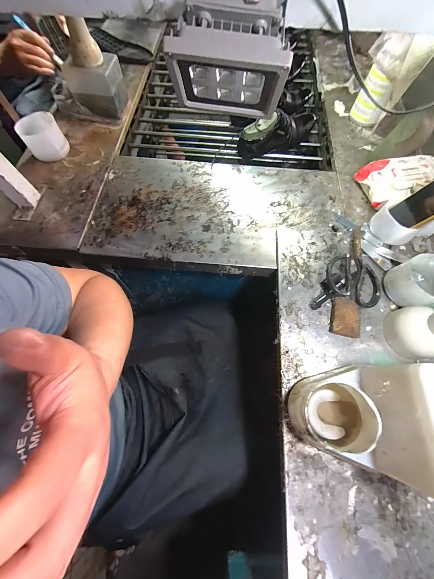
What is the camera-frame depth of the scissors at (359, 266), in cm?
44.5
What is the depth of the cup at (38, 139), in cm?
56.1
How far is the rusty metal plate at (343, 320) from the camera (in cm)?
41.6
